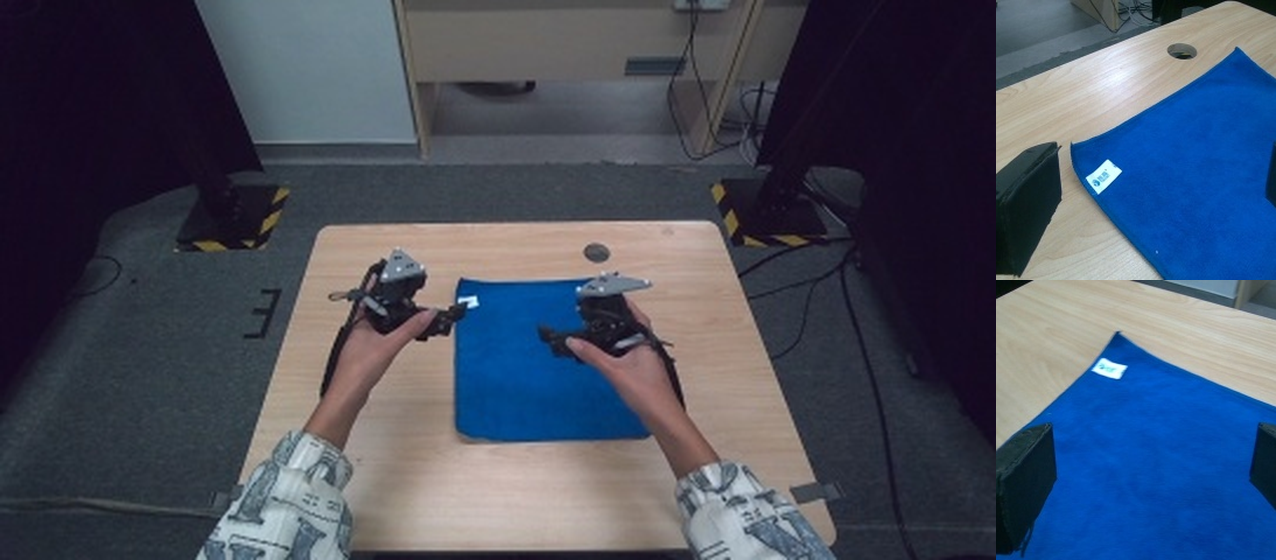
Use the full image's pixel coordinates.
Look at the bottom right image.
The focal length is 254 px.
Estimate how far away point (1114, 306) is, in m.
0.398
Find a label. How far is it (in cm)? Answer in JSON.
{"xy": [1110, 369], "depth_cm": 29.6}
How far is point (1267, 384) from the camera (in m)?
0.268
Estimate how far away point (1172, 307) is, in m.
0.381
